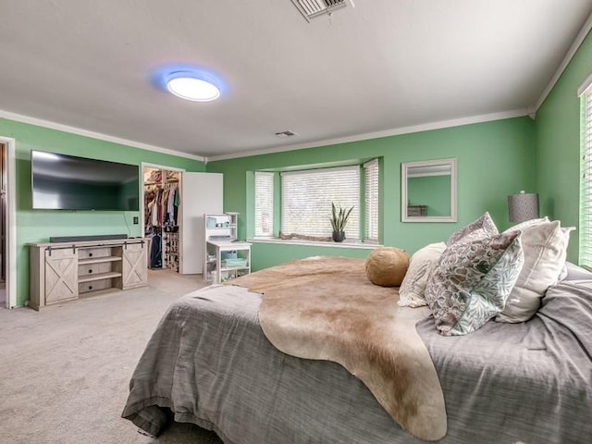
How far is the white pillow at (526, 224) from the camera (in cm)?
142.1
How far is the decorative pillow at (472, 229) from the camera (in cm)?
171.5
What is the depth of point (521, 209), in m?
2.795
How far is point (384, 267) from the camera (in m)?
1.786
